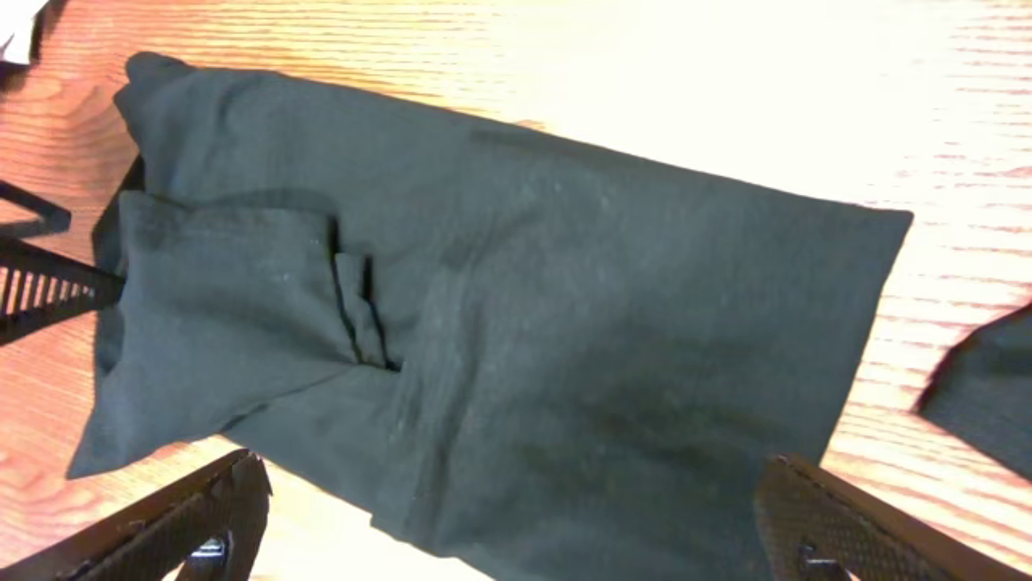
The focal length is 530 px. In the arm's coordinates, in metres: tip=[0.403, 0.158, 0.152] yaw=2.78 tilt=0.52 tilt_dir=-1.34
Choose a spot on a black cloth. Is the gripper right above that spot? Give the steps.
Black cloth: pixel (600, 313)
Spot straight below the gripper: (616, 362)
Error right in the picture ≈ -0.007 m
Error up in the picture ≈ 0.022 m
Picture right, in the arm's axes = (cos(yaw), sin(yaw)) = (cos(2.78), sin(2.78)) = (-0.935, 0.354)
Picture up, in the arm's axes = (-sin(yaw), cos(yaw)) = (-0.354, -0.935)
Move = error right * picture right + error up * picture up = -0.007 * (-0.935, 0.354) + 0.022 * (-0.354, -0.935) = (-0.001, -0.023) m
New position = tip + move = (0.403, 0.158) + (-0.001, -0.023) = (0.402, 0.135) m
Length of the move = sqrt((-0.001)^2 + (-0.023)^2) = 0.023 m
Lined up (within 0.02 m)? 0.023 >= 0.02, so no
